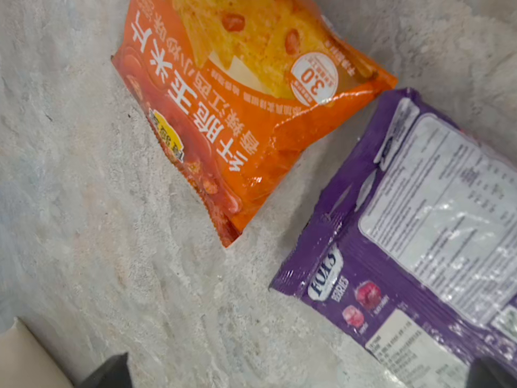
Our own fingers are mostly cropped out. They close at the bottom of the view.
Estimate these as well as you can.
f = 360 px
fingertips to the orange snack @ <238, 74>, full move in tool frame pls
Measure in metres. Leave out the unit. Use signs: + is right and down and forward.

[-0.030, -0.055, 0.089]

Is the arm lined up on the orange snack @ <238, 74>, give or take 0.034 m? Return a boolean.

false

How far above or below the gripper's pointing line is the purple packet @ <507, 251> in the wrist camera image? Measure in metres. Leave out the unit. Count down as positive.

-0.007

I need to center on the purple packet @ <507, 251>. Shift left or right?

right

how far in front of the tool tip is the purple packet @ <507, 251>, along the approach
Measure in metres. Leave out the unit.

0.041

